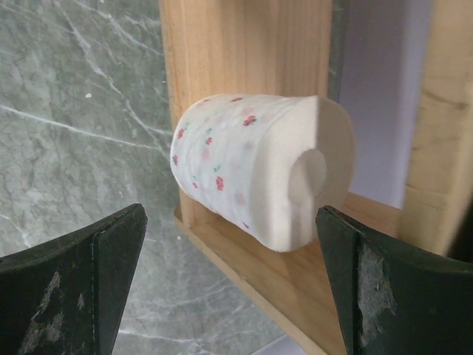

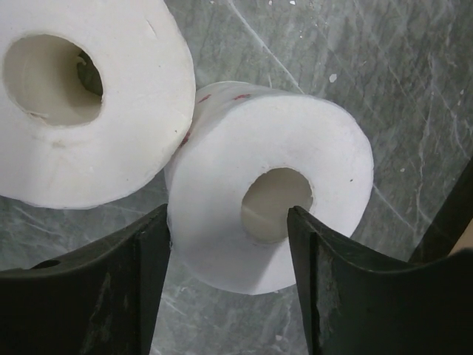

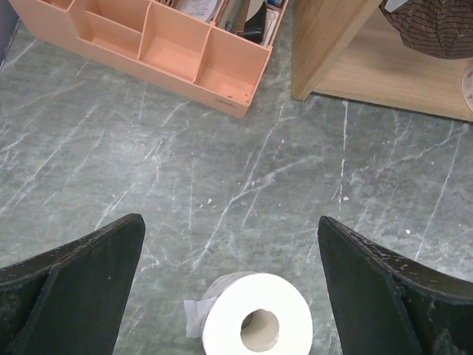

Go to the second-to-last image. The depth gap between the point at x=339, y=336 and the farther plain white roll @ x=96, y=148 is 45 mm.
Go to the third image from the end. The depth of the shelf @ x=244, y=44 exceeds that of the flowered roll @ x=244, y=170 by 97 mm.
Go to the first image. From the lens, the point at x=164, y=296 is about 374 mm away.
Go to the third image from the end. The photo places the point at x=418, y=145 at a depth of 91 mm.
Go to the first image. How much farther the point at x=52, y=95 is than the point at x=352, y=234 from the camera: 146 mm.
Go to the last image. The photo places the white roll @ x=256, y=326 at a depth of 338 mm.
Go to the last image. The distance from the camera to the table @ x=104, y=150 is 438 mm.
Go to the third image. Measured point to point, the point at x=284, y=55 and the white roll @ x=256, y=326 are 409 mm apart.
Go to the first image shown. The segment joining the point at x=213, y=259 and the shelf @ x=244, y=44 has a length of 200 mm.
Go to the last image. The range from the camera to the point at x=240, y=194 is 456 mm.
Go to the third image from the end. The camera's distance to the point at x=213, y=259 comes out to 254 mm.
